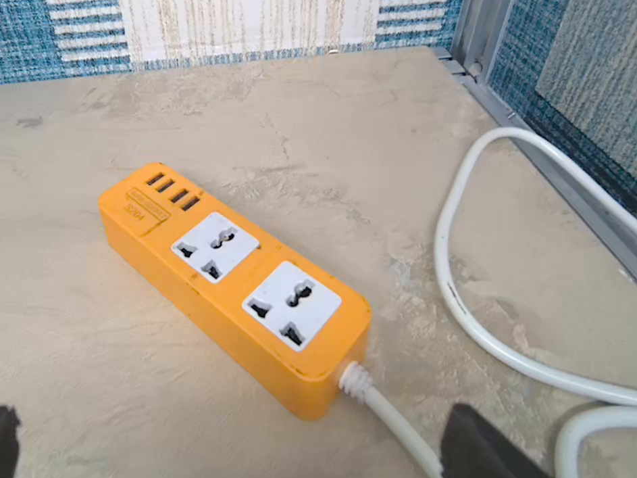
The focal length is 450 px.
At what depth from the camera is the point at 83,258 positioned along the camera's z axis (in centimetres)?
25.9

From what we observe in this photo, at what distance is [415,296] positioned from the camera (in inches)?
10.54

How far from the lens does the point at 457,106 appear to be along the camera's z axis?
401 mm

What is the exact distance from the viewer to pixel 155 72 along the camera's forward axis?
0.41 metres

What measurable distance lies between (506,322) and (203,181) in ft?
0.65

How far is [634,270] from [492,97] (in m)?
0.19

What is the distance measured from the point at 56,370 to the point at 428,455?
0.568 feet

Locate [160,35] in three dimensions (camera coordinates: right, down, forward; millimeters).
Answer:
(-162, -194, 427)

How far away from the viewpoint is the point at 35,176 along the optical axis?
0.30m

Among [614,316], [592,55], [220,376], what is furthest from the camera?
[592,55]

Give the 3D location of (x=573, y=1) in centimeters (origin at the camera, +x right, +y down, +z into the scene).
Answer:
(18.3, -16.6, 36.1)

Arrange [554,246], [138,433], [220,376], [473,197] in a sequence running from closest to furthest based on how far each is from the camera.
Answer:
1. [138,433]
2. [220,376]
3. [554,246]
4. [473,197]

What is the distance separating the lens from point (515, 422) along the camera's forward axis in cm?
22.9

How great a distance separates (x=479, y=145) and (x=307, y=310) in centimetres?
20.7

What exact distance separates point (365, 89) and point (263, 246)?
22.8cm

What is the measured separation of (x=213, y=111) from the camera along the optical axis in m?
0.37

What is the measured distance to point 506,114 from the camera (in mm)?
424

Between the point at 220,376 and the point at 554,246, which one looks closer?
the point at 220,376

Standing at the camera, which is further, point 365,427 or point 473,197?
point 473,197

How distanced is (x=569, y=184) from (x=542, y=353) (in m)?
0.16

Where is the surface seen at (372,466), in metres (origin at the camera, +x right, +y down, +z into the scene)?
(0.019, 0.086, 0.209)

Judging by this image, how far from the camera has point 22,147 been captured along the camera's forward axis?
1.057 ft

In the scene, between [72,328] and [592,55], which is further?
[592,55]
